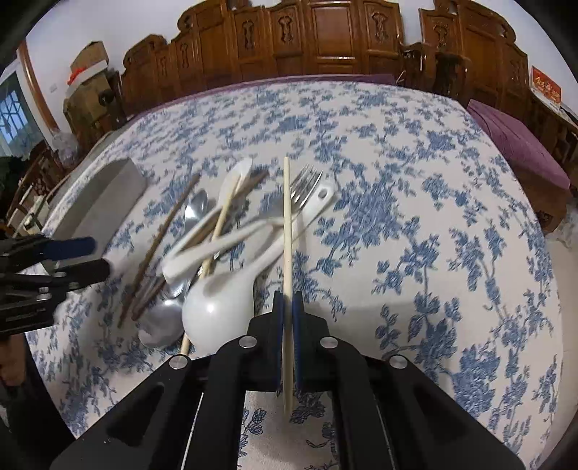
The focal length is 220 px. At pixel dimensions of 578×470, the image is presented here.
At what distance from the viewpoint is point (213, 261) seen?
0.18 metres

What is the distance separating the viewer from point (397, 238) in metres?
0.17

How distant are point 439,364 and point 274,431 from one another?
11.6cm

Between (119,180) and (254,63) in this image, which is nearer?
(119,180)

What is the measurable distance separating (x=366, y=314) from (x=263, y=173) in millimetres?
184

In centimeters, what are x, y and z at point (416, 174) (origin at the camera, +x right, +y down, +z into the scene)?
(14.3, -7.7, 20.8)

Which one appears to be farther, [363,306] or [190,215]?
[190,215]

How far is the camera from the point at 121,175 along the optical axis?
0.767ft

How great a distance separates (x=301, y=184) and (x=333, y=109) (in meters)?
0.21

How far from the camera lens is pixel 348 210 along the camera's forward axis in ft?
0.64

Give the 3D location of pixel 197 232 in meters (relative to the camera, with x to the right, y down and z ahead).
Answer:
(-0.087, -0.011, 0.201)

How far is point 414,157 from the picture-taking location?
227mm

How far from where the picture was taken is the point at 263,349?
78 millimetres

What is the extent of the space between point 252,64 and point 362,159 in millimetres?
1180

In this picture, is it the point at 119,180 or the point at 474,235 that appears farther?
the point at 119,180

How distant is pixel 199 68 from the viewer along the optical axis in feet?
3.28

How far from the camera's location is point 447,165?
0.698ft
